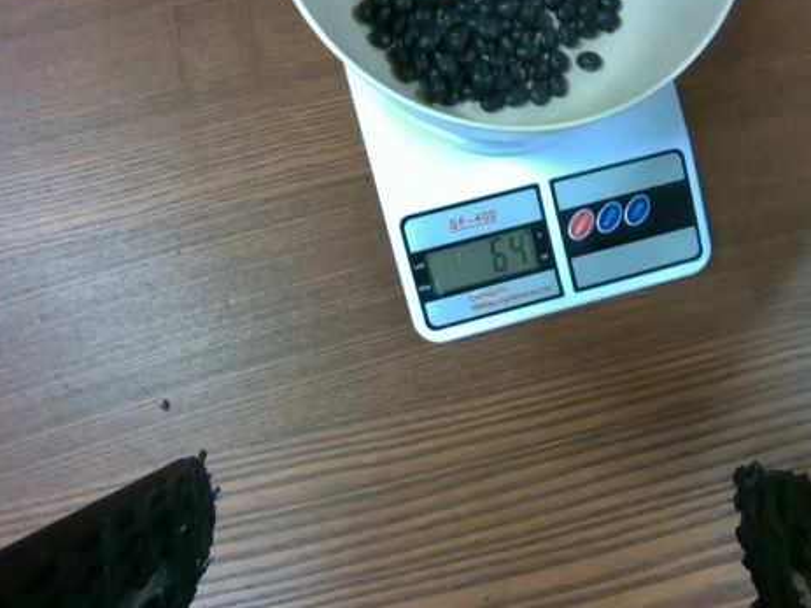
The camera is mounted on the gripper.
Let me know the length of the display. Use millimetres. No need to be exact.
50 millimeters

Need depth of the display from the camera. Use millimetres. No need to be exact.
271 millimeters

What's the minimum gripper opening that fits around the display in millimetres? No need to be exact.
20 millimeters

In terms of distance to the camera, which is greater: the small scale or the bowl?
the small scale

